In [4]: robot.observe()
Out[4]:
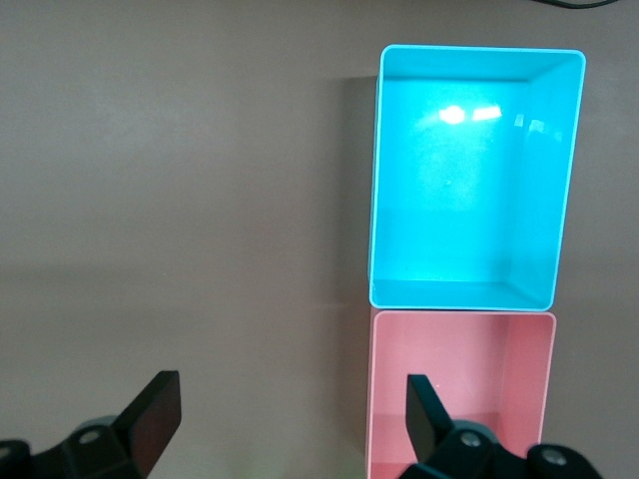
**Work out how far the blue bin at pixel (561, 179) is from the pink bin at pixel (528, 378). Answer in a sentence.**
The distance from the blue bin at pixel (561, 179) to the pink bin at pixel (528, 378) is 11.3 in.

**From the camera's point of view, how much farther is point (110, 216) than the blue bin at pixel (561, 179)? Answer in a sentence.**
With the blue bin at pixel (561, 179) set to zero depth, point (110, 216) sits at 4.1 in.

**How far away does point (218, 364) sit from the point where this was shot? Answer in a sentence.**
Measured from the camera, point (218, 364) is 24.3 in away.

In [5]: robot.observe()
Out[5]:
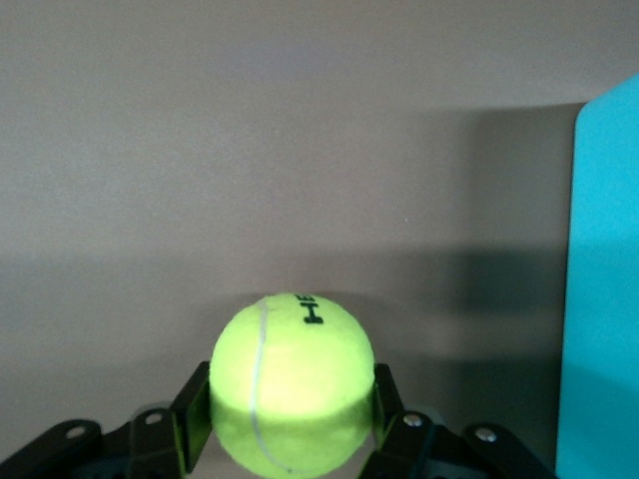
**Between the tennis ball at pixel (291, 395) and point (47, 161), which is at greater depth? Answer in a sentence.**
Comparing point (47, 161) and the tennis ball at pixel (291, 395), the more distant object is point (47, 161).

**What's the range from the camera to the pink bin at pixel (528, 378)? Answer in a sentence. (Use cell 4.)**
The estimated depth of the pink bin at pixel (528, 378) from the camera is 21.8 in.

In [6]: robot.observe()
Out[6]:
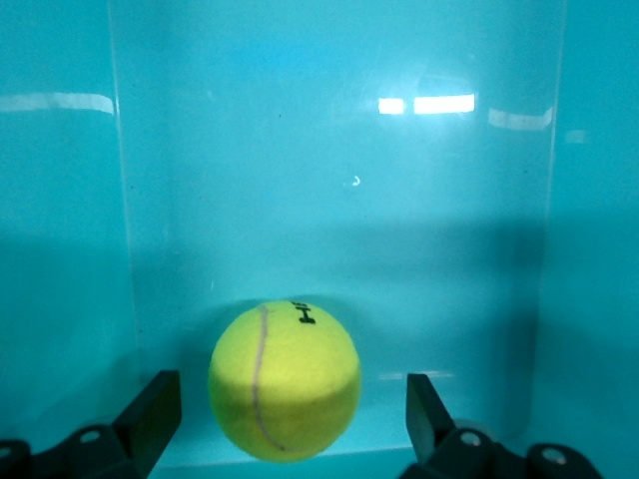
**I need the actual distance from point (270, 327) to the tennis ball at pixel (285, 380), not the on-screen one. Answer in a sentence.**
Point (270, 327) and the tennis ball at pixel (285, 380) are 0.8 in apart.

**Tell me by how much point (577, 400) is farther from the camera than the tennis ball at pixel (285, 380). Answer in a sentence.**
The distance from the camera to point (577, 400) exceeds that to the tennis ball at pixel (285, 380) by 1.9 in.

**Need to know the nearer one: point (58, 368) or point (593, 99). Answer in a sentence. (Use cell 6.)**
For point (58, 368) versus point (593, 99), closer to the camera is point (58, 368).

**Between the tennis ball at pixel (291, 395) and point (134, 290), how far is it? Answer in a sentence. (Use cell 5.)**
Taking depth into account, point (134, 290) and the tennis ball at pixel (291, 395) are 3.8 in apart.

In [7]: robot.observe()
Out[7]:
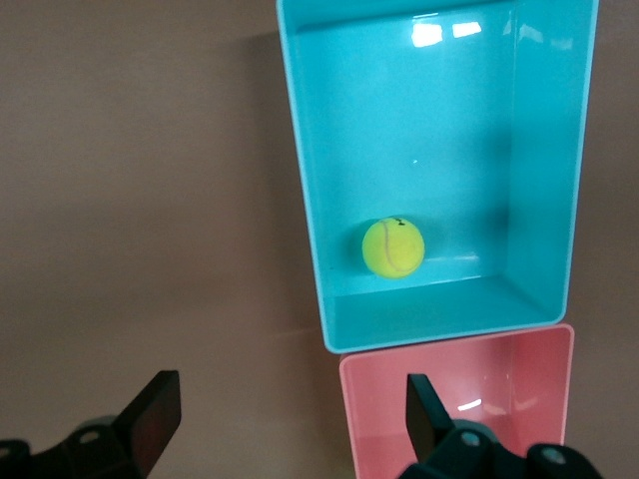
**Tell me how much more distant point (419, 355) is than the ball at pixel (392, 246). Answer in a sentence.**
The additional distance from the camera to point (419, 355), beyond the ball at pixel (392, 246), is 4.4 in.

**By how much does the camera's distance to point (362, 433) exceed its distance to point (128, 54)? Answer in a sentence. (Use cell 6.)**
Seen from the camera, point (362, 433) lies further off than point (128, 54) by about 1.7 in.

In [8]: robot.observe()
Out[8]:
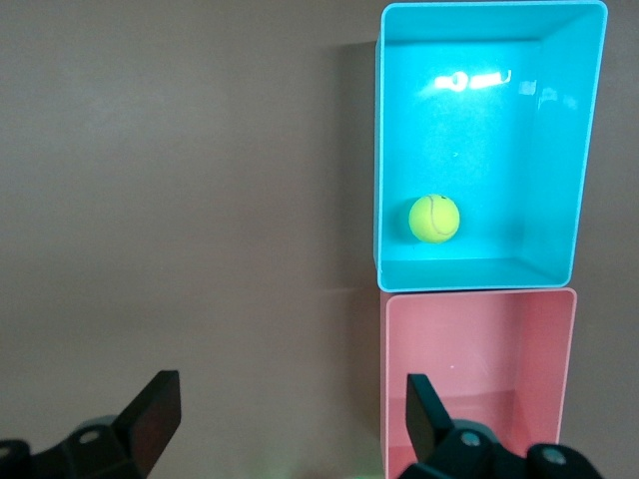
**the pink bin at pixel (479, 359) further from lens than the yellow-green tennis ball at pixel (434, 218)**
yes

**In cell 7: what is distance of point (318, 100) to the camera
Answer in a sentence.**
Point (318, 100) appears at a camera distance of 15.8 in.

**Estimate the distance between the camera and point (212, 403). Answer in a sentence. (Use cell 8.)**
By my estimate, point (212, 403) is 24.1 in from the camera.

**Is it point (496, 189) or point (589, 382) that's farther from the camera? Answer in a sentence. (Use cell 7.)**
Of point (496, 189) and point (589, 382), the more distant from the viewpoint is point (589, 382).

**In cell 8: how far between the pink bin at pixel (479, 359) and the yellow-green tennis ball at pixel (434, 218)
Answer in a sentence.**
Between the pink bin at pixel (479, 359) and the yellow-green tennis ball at pixel (434, 218), the distance is 10.3 in.

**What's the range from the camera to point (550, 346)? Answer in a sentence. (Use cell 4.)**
Point (550, 346) sits 20.0 in from the camera.

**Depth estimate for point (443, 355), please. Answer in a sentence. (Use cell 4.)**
The scene depth at point (443, 355) is 24.2 in.

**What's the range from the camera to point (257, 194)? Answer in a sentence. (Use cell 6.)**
The scene depth at point (257, 194) is 7.4 in.

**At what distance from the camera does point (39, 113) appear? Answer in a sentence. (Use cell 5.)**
From where the picture was taken, point (39, 113) is about 6.7 in away.

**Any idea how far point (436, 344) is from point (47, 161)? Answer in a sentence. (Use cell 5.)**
Going straight from point (436, 344) to point (47, 161) covers 7.7 in.

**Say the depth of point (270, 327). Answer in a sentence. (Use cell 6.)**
In camera coordinates, point (270, 327) has a depth of 6.0 in.

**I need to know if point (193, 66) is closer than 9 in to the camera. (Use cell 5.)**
yes

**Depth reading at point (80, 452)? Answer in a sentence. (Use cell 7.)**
The range from the camera to point (80, 452) is 3.9 in.

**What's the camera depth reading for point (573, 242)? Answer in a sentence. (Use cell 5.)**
From where the picture was taken, point (573, 242) is about 6.9 in away.

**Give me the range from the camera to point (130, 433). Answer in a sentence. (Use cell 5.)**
The z-distance from the camera to point (130, 433) is 4.2 in.

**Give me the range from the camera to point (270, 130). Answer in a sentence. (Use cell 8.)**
Point (270, 130) has a depth from the camera of 20.5 in.

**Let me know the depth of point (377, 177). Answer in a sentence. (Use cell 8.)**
The z-distance from the camera to point (377, 177) is 18.2 in.

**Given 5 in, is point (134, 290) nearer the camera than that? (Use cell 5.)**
no

